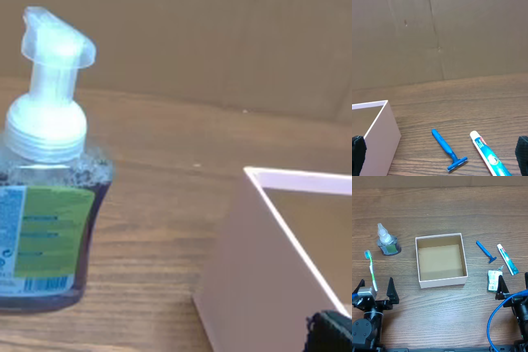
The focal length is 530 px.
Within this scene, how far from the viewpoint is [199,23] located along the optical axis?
23.40 inches

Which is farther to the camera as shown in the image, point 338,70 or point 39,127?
point 338,70

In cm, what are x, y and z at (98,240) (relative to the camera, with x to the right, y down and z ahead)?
(-5.7, 4.7, 38.6)

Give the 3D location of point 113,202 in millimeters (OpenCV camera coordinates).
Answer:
(-52, 22, 430)

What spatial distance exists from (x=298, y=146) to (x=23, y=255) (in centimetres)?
40.6

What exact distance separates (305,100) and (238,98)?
8.0 cm

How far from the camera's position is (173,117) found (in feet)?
1.96

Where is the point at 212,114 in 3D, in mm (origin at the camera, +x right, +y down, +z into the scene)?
(39, -71, 634)

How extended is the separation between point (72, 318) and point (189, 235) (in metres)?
0.13

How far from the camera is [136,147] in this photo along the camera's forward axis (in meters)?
0.52

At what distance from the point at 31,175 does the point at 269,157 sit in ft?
1.18

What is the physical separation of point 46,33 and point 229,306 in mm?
184

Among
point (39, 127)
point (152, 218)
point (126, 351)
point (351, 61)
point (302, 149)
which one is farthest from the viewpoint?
point (351, 61)

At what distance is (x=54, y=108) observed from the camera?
25.2cm

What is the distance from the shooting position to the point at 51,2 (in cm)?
54.3

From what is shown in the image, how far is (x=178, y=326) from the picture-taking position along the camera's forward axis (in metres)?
0.34

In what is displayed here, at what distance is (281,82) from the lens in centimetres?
65.8

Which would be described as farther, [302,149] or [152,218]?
[302,149]

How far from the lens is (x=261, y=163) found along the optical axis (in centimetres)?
56.1

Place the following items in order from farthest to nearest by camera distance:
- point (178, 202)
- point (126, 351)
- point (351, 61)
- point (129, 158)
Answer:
point (351, 61) → point (129, 158) → point (178, 202) → point (126, 351)

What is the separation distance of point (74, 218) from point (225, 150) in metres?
0.31

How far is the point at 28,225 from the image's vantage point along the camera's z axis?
26.9 centimetres

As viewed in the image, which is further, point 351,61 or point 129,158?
point 351,61
